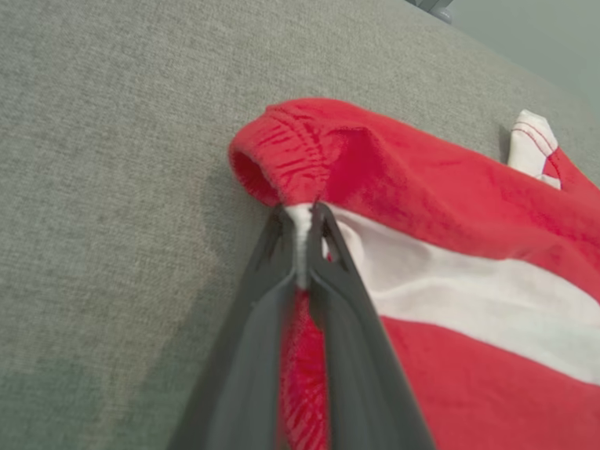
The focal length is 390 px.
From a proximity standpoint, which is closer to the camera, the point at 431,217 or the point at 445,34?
the point at 431,217

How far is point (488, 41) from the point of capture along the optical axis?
2.004ft

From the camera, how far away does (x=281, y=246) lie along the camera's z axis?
89 mm

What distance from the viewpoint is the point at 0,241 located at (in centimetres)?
10.0

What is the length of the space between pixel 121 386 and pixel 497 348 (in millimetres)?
111

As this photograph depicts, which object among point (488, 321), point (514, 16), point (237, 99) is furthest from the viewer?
point (514, 16)

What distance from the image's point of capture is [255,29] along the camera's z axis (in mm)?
172

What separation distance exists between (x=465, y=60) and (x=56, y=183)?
26.7cm

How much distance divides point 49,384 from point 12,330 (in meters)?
0.02

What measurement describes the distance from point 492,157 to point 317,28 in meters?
0.12

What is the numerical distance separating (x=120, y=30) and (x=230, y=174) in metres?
0.07

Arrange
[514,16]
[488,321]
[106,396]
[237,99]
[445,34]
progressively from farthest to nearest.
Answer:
1. [514,16]
2. [445,34]
3. [237,99]
4. [488,321]
5. [106,396]

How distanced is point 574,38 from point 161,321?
0.75 meters

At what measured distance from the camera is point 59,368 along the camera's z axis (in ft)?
0.32

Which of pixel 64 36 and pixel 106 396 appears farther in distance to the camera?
pixel 64 36

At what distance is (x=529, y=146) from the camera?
22.0 centimetres

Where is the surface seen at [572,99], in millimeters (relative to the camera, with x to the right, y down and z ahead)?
(247, -113, 342)

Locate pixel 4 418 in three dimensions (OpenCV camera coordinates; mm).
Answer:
(-70, 46, 90)

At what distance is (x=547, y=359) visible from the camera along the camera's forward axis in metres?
0.13

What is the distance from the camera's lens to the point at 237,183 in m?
0.14

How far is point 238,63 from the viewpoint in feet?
0.52

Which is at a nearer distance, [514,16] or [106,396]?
[106,396]

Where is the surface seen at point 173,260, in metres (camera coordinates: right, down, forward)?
(-0.039, 0.011, 0.119)
